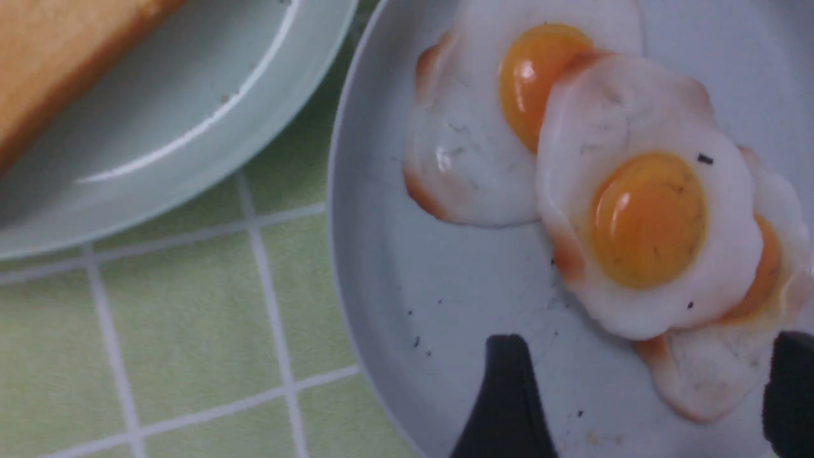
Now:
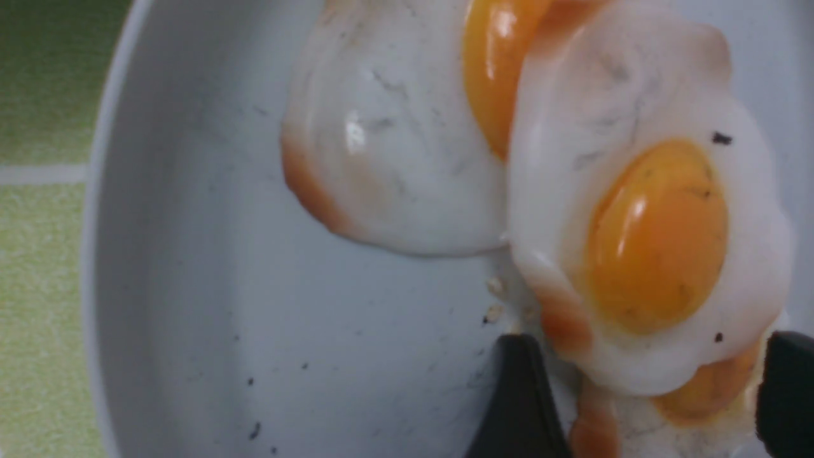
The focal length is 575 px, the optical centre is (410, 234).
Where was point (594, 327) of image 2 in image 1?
[590, 260]
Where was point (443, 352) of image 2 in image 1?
[503, 294]
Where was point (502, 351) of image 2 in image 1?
on the gripper
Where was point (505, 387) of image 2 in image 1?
on the gripper
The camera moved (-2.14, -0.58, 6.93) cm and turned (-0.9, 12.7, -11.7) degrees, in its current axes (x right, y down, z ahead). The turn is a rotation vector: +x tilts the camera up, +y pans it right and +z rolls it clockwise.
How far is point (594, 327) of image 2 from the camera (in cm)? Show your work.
Same point in image 1: (590, 260)
Lens distortion: small
Without the rotation = (590, 260) rotated by (0.9, -12.7, 11.7) degrees = (450, 272)
Parallax in x = 450 - 594 = -144 px
Pixels from centre = 450 - 410 = 40 px
Depth = (focal length * move right - pixels from centre * move ahead) / parallax = (575 * (-2.14) - 40 * 6.93) / (-144) = (-1230.5 - 277.2) / (-144) = -1507.7 / (-144) = 10.5 cm
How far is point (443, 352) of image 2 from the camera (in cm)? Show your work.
Same point in image 1: (503, 294)
Lens distortion: small
Without the rotation = (503, 294) rotated by (0.9, -12.7, 11.7) degrees = (363, 289)
Parallax in x = 363 - 443 = -80 px
Pixels from centre = 363 - 410 = -47 px
Depth = (focal length * move right - pixels from centre * move ahead) / parallax = (575 * (-2.14) - (-47) * 6.93) / (-80) = (-1230.5 - (-325.71)) / (-80) = -904.79 / (-80) = 11.3 cm
